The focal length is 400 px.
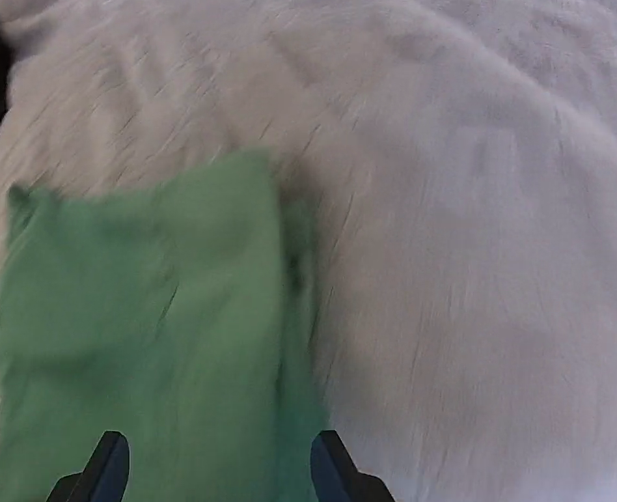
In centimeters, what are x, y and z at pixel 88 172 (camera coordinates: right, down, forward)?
(-17.4, -7.2, 29.3)

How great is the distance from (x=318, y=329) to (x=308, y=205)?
0.197 ft

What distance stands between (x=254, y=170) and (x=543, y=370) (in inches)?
6.43

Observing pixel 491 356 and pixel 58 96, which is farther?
pixel 58 96

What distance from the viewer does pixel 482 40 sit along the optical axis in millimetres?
189

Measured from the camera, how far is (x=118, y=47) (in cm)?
35.0

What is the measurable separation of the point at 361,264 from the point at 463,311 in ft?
0.166

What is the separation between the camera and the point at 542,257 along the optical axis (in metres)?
0.153

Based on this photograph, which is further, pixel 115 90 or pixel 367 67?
pixel 115 90

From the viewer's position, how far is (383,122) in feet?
0.626

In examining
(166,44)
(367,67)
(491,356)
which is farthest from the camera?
(166,44)

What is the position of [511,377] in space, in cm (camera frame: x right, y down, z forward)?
(8.3, 4.4, 14.1)

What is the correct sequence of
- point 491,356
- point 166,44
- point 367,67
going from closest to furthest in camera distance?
point 491,356 → point 367,67 → point 166,44

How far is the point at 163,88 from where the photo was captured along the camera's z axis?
26.7 cm

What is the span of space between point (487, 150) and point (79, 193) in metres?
0.293

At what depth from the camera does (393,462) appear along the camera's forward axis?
14.6cm

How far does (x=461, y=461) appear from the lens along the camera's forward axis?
5.35 inches

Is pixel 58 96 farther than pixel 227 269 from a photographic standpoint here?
Yes

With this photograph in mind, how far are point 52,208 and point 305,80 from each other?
189mm

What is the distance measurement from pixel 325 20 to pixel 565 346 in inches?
8.42

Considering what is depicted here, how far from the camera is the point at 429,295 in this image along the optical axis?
0.167 metres

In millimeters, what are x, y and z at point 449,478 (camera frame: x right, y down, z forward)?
(61, 84, 135)

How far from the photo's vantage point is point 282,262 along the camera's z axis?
0.591 ft
